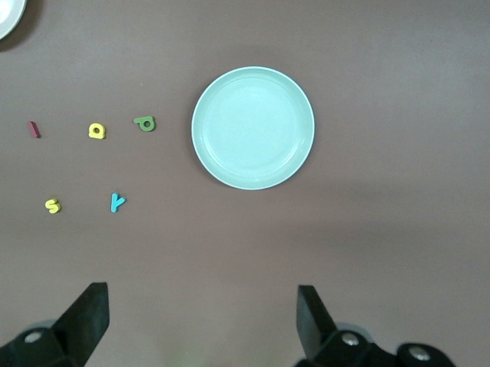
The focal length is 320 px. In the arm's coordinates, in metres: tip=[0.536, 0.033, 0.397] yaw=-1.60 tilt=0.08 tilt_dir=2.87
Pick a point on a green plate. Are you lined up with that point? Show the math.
Green plate: pixel (253, 128)
Spot straight below the gripper: (222, 166)
Gap right in the image ≈ 0.052 m
Gap up in the image ≈ 0.063 m
Image right, in the arm's axes = (cos(yaw), sin(yaw)) = (cos(-1.60), sin(-1.60)) = (-0.029, -1.000)
Image up, in the arm's axes = (-sin(yaw), cos(yaw)) = (1.000, -0.029)
Move = gap right · image right + gap up · image up = 0.052 · (-0.029, -1.000) + 0.063 · (1.000, -0.029) = (0.061, -0.054) m
New position = tip + move = (0.536, 0.033) + (0.061, -0.054) = (0.597, -0.021) m
Length of the move = √(0.061² + (-0.054)²) = 0.081 m
Lined up (within 0.02 m)? 0.081 ≥ 0.02, so no
